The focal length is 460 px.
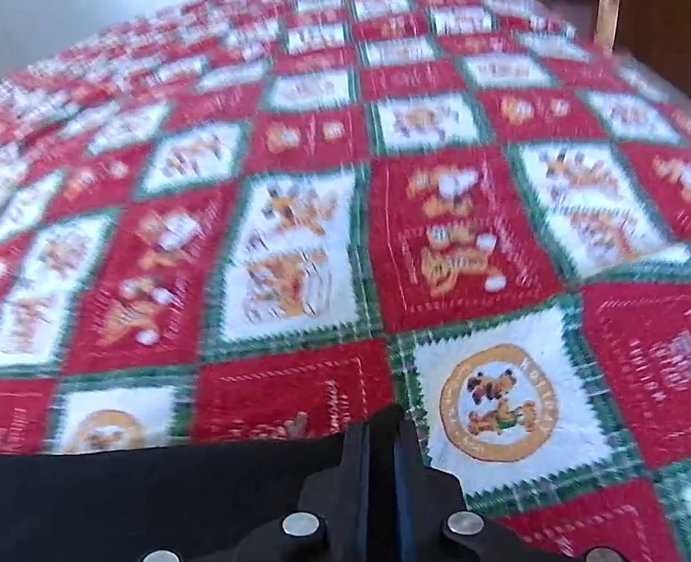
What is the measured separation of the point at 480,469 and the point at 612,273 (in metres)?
0.146

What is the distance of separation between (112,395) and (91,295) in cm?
9.4

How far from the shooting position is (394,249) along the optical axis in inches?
10.80

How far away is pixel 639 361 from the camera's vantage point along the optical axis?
0.623 feet

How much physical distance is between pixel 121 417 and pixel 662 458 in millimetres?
270

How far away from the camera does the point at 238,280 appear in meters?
0.276

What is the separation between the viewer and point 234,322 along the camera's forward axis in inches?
9.96

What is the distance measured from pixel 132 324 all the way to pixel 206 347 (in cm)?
6.0

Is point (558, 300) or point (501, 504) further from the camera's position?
point (558, 300)

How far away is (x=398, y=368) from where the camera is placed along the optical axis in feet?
0.706

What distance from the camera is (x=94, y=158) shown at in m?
0.434

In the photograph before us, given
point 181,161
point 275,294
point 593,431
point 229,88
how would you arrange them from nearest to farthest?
point 593,431
point 275,294
point 181,161
point 229,88

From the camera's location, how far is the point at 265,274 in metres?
0.277

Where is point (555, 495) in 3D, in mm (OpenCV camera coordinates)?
(85, 87, 154)

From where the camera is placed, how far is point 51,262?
31.8cm

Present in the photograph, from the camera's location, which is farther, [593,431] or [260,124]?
[260,124]

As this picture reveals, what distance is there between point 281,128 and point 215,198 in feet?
0.360

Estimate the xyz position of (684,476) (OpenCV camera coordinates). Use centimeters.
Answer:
(14.6, 8.3, 14.1)

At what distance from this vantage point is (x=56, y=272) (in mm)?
307

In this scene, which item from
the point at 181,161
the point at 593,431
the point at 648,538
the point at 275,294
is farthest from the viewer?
the point at 181,161

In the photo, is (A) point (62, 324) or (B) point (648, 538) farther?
(A) point (62, 324)

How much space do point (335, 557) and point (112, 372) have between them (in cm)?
21.8

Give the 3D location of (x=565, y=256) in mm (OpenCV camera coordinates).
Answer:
(132, -17, 250)
